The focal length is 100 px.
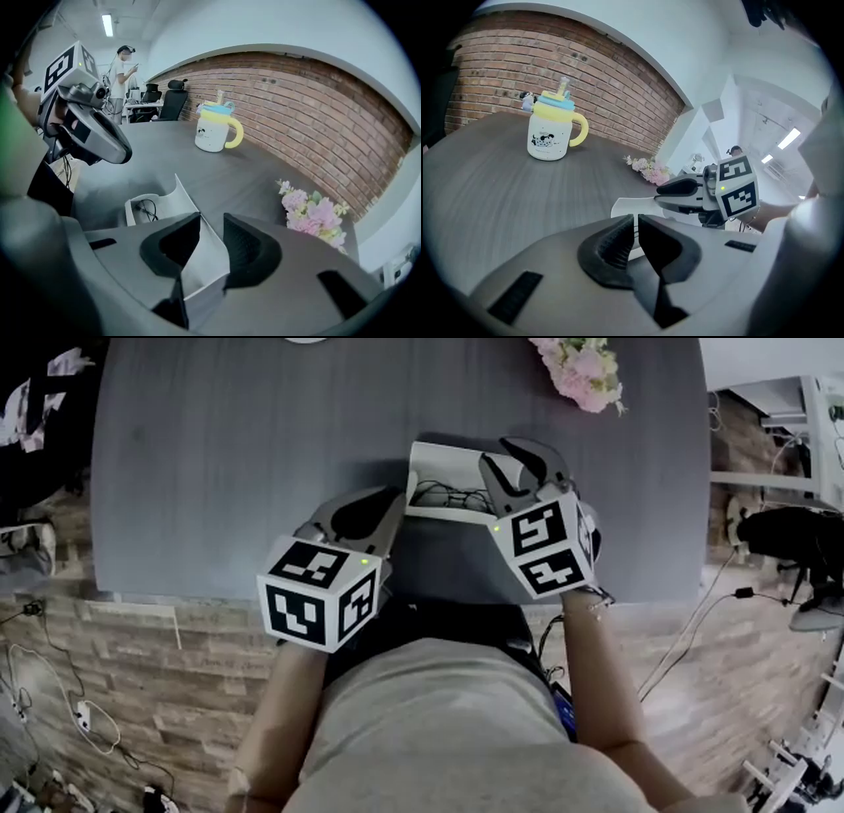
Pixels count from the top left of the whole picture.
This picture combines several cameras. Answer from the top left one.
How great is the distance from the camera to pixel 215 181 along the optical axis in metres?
0.243

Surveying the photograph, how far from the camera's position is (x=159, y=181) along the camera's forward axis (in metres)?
0.204

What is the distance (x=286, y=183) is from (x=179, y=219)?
28.1 cm

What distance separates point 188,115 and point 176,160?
1242mm

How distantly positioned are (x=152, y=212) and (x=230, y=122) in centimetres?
32.8

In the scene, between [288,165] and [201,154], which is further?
[288,165]

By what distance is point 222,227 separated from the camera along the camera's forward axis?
15.3 centimetres

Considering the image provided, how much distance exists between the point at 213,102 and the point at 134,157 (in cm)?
29.7

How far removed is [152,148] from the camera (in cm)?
30.1

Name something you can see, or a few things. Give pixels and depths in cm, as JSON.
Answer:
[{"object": "raised lid", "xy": [197, 253], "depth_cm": 11.3}]

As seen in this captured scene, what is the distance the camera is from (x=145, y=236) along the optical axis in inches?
1.92

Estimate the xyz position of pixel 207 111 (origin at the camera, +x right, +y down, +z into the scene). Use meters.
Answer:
(-0.011, -0.177, 0.300)

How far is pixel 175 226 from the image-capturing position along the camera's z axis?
6.7 cm

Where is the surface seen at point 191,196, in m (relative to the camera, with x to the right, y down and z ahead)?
(-0.041, 0.061, 0.191)

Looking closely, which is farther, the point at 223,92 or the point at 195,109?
the point at 195,109

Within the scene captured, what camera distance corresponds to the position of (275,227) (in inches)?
2.59

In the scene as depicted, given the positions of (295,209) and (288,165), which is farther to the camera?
(288,165)

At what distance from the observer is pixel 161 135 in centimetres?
40.1
